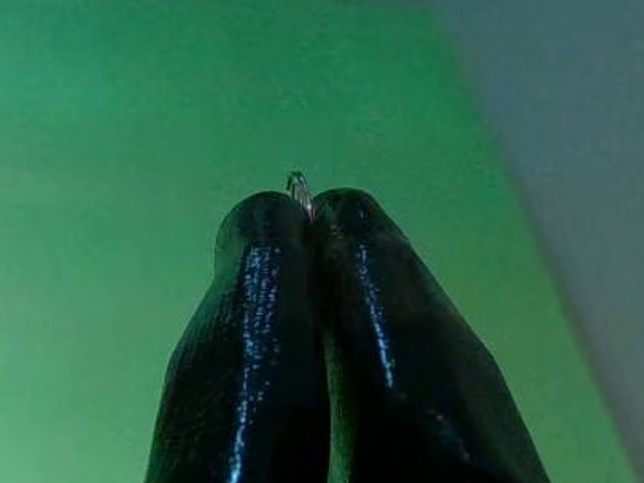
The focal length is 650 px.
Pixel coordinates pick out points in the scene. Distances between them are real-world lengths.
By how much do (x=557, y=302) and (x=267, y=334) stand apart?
0.282 metres

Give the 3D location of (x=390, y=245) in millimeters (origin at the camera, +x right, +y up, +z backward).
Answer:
(8, 0, -77)

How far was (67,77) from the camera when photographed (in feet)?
1.095

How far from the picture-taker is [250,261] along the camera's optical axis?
7.2 cm

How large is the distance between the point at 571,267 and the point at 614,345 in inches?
1.68

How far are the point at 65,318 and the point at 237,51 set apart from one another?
8.49 inches

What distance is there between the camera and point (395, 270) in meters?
0.073

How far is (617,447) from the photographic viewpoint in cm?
27.9

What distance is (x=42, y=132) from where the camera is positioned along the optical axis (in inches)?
11.88

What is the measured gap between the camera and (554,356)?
0.300m

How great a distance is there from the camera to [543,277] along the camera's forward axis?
329 mm

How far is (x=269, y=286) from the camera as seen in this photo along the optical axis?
2.70 inches

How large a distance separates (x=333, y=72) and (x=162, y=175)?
0.149 meters

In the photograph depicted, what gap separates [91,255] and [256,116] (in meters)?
0.132

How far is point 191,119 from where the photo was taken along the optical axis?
0.337 m

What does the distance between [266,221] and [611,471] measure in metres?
0.243

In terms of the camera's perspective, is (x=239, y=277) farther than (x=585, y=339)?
No

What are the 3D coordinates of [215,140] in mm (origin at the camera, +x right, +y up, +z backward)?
(-56, 53, -331)

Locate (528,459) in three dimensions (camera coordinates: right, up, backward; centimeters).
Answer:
(2.0, -2.1, -6.6)
